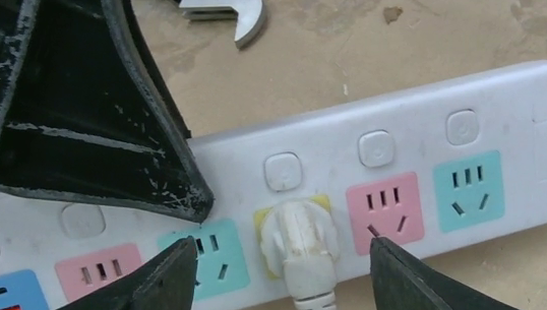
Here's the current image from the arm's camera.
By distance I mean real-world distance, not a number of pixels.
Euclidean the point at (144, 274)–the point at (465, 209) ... 0.149 m.
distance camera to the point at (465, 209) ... 0.198 m.
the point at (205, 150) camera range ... 0.181 m.
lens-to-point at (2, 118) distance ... 0.130 m.
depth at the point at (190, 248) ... 0.140 m.
